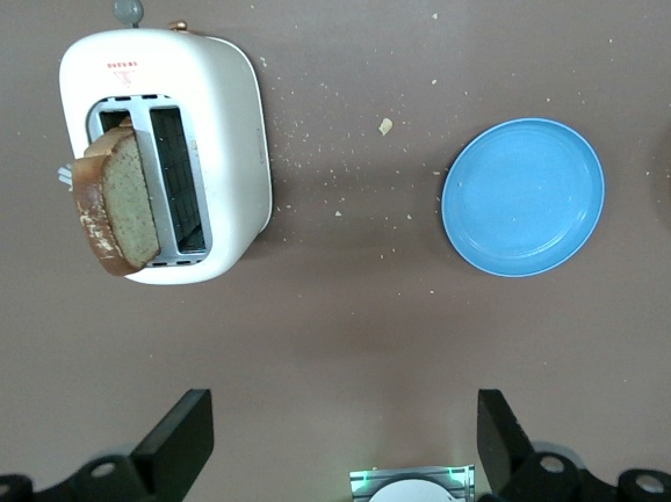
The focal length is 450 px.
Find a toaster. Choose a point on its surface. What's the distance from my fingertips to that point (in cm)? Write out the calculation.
Where the fingertips would meet: pixel (347, 398), depth ≈ 16.4 cm
Toaster: pixel (184, 85), depth ≈ 36.2 cm
Ahead = object depth − fingertip depth = 36.2 − 16.4 = 19.8 cm
Right of the fingertips ≈ -14.4 cm
Down from the fingertips ≈ -17.9 cm
Distance = √(ahead² + right² + down²) = √(19.8² + (-14.4)² + (-17.9)²) = 30.3 cm
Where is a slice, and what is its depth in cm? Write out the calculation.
Position in the image: (109, 186)
Opposite edges: (99, 138), (128, 272)
Apparent size = √((128 − 99)² + (272 − 138)²) = 137 px
True size ≈ 10.6 cm
Depth = focal length × true size ÷ apparent size = 450 × 10.6 ÷ 137 = 34.8 cm
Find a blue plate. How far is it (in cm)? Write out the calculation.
Position in the image: (522, 201)
Opposite edges: (442, 197), (603, 197)
Apparent size = 603 − 442 = 161 px
True size ≈ 19.6 cm
Depth = focal length × true size ÷ apparent size = 450 × 19.6 ÷ 161 = 54.8 cm
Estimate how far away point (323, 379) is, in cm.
64.5
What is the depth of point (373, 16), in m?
0.49
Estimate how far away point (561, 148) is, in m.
0.54
